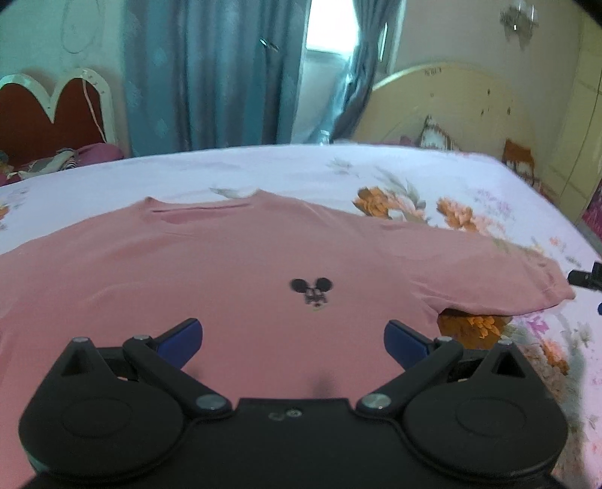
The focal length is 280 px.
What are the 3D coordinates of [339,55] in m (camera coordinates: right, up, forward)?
(0.238, 1.054, 1.177)

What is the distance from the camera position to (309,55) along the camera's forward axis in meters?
1.156

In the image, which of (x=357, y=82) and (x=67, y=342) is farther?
(x=357, y=82)

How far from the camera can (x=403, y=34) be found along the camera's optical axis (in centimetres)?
109.4

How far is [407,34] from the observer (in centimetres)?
109.1

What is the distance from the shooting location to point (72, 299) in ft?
0.813

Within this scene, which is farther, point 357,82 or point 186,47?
point 357,82

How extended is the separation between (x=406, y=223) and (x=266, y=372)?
1.084ft

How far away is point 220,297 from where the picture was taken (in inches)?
11.23

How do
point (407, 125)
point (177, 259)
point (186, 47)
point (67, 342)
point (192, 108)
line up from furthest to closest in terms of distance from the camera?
point (407, 125) > point (192, 108) > point (186, 47) > point (177, 259) > point (67, 342)

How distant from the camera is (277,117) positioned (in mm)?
1272

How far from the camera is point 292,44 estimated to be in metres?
1.010

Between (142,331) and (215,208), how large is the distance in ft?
0.736

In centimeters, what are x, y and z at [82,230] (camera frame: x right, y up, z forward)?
(-32.6, 3.9, 33.9)

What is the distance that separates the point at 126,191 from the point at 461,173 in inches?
31.07

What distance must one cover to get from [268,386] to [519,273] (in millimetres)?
433

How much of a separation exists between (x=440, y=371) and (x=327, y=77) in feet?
5.068

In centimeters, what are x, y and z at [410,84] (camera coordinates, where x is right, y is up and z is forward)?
(65.5, 97.6, 126.8)

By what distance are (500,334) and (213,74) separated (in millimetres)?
1425

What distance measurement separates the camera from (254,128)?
1.299 metres

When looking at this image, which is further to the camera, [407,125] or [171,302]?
[407,125]

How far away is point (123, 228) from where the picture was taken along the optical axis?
0.353 metres

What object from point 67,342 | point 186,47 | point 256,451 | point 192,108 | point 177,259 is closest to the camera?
point 256,451
